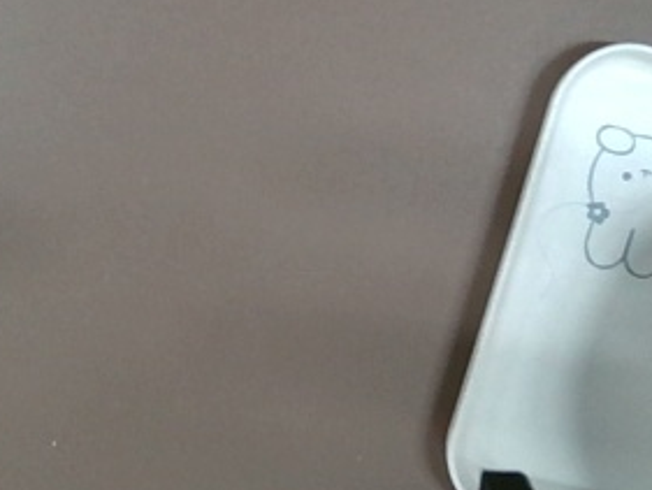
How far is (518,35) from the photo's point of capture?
39.1 cm

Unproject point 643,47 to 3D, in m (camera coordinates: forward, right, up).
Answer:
(0.386, 0.135, 0.084)

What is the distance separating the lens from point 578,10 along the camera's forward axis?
39.3 centimetres

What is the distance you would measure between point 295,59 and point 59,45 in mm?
99

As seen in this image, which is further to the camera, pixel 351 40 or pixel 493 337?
pixel 493 337

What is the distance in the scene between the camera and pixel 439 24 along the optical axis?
0.39 meters

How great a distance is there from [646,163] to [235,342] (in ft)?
0.65

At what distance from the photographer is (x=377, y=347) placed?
16.07 inches

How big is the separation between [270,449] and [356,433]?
0.129 ft

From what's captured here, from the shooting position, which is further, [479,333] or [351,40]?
[479,333]

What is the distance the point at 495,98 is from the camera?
1.296ft

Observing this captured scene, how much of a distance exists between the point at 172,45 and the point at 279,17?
0.153ft

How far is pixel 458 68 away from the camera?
390 millimetres

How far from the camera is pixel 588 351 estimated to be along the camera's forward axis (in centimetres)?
41.9

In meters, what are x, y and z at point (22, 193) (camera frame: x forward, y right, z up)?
(0.372, -0.129, 0.022)

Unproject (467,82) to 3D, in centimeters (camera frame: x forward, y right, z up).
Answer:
(39.2, 6.1, 7.1)

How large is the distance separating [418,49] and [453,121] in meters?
0.04

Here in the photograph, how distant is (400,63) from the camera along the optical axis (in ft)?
1.27

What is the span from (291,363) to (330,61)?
0.438 ft

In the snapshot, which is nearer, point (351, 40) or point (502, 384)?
point (351, 40)

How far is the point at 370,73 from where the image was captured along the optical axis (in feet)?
1.26
